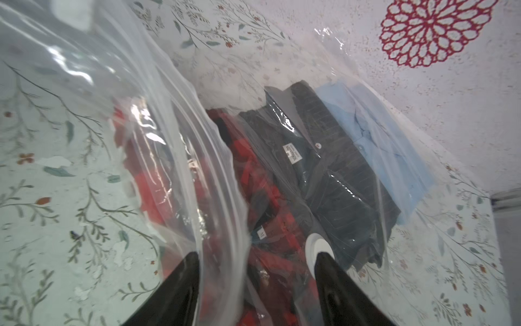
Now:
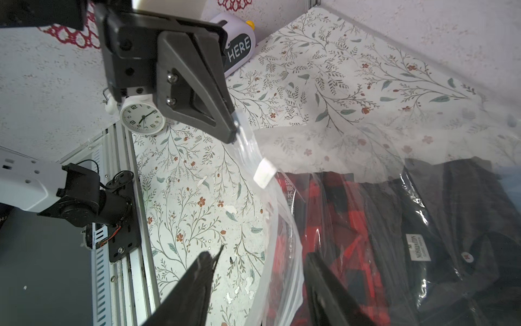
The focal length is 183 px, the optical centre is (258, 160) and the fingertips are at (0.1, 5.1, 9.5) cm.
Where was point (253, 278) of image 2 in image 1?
[126, 240]
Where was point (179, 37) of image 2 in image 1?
out of view
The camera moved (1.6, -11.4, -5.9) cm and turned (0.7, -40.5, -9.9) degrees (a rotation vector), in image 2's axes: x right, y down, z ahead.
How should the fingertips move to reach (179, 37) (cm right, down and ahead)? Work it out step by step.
In image 1: out of view, so can't triangulate
Estimated depth ≈ 12.9 cm
Right of the camera ≈ -5.6 cm
Down from the camera ≈ -8.1 cm
From the fingertips = (right, down, depth) - fingertips = (-5.6, -8.1, 12.9) - (0.1, 5.1, 9.5) = (-5.7, -13.2, 3.4) cm
Would closing now pinch that exact spot? no
